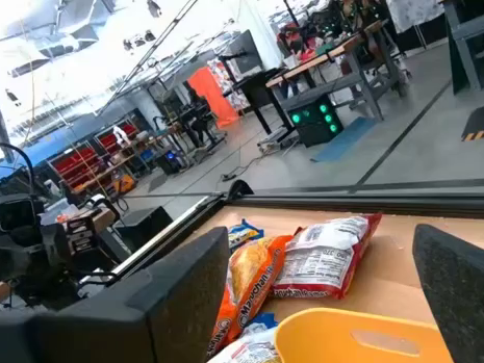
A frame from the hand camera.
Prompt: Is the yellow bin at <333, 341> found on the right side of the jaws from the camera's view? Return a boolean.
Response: true

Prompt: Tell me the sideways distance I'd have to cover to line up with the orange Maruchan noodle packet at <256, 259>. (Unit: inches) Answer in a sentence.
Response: Measured left/right from the fingertips, the orange Maruchan noodle packet at <256, 259> sits 2.0 in to the left.

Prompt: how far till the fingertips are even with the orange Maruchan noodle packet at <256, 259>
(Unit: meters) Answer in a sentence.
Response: The fingertips would draw level with the orange Maruchan noodle packet at <256, 259> after a forward move of 0.257 m.

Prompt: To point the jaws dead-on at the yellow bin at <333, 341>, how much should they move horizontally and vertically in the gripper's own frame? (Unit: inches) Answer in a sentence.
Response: The gripper should go 0.7 in to the right and 4.4 in down.

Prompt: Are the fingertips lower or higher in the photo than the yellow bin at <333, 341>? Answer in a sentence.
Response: In the photo, the fingertips appear higher than the yellow bin at <333, 341>.

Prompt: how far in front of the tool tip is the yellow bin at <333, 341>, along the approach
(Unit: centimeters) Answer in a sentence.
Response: The gripper's remaining advance to be level with the yellow bin at <333, 341> is 7.1 cm.

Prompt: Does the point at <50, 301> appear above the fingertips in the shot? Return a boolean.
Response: False.

